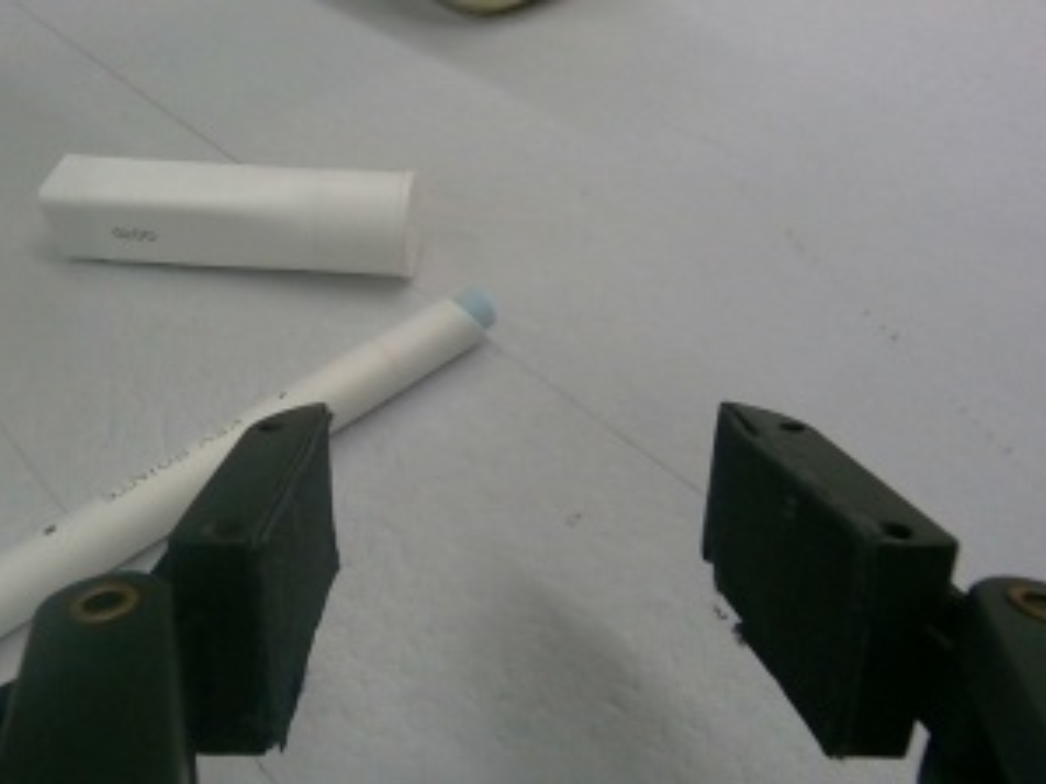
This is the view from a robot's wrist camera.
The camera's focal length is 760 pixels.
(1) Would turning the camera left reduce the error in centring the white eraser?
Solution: Yes.
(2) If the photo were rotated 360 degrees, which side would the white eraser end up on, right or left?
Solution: Left.
